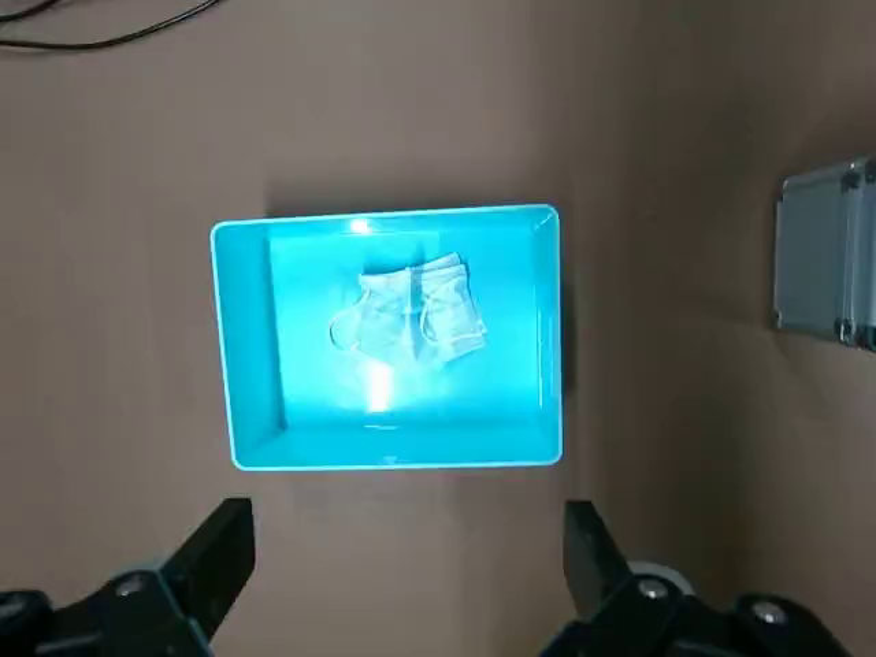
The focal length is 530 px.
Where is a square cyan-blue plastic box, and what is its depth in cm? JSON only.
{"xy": [311, 407], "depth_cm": 59.5}
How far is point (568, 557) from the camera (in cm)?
13.3
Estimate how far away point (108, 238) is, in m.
0.59
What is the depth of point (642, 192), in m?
0.55
